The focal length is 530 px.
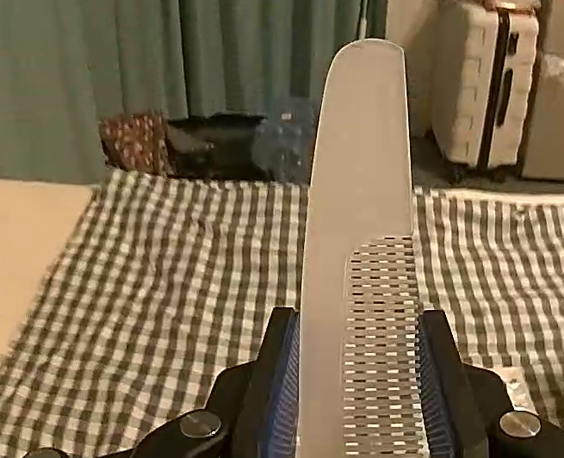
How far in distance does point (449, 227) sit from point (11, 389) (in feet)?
1.503

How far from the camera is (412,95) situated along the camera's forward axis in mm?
2054

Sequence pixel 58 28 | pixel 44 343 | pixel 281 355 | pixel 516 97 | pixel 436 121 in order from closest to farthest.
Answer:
pixel 281 355
pixel 44 343
pixel 58 28
pixel 516 97
pixel 436 121

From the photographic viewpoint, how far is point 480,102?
1655 millimetres

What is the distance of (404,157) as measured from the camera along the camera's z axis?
12.9 centimetres

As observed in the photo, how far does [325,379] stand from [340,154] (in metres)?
0.055

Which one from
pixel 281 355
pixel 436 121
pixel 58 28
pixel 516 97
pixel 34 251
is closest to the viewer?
pixel 281 355

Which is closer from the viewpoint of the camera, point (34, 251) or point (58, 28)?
point (34, 251)

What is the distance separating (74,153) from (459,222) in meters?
1.094

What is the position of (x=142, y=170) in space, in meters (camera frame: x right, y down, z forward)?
(-0.464, -0.185, 1.709)

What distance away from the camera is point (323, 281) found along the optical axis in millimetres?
117

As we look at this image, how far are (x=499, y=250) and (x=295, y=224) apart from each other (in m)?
0.218

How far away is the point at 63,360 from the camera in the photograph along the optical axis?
0.425m

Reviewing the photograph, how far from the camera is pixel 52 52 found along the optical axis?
45.70 inches

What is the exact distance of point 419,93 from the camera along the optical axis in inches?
80.50

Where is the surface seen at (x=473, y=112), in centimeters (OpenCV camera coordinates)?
(64.1, -39.2, 168.1)

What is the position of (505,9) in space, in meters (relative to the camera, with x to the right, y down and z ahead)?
(0.709, -0.711, 1.501)

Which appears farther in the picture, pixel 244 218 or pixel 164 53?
pixel 164 53

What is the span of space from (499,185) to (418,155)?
34.2cm

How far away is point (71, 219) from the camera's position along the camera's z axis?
572 mm

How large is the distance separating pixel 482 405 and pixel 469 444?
1.3 cm

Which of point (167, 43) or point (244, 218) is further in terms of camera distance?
point (167, 43)

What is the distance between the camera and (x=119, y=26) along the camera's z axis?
169.0 cm
